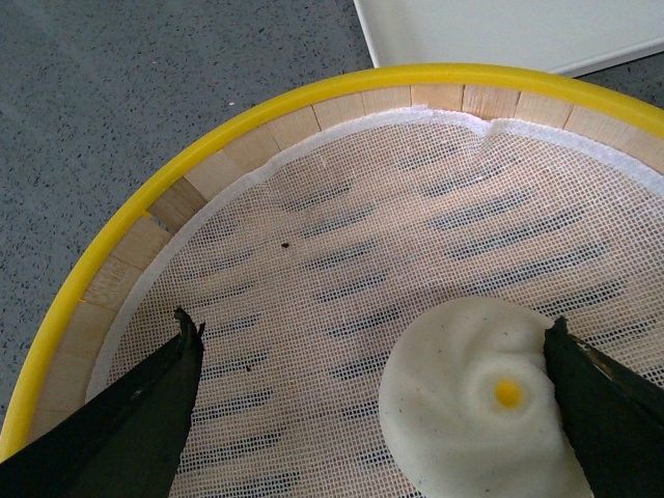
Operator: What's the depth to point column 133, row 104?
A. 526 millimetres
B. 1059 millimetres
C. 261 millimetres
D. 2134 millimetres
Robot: C
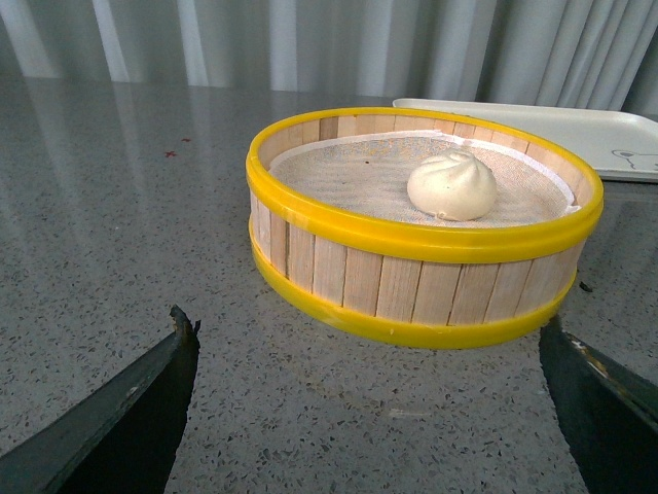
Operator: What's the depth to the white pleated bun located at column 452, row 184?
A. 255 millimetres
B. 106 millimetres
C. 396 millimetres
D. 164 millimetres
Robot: A
